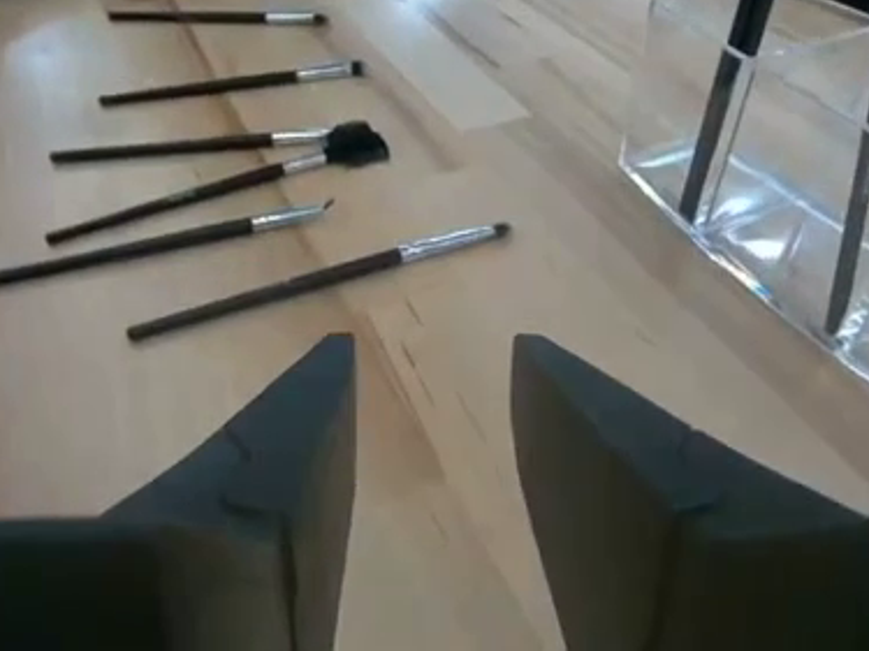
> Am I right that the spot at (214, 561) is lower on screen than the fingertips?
Yes.
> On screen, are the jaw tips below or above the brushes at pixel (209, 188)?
Below.
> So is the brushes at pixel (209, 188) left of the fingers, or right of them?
Left.
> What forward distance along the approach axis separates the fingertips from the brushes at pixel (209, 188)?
221 millimeters.
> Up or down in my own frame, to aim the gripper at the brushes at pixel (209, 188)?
Down.
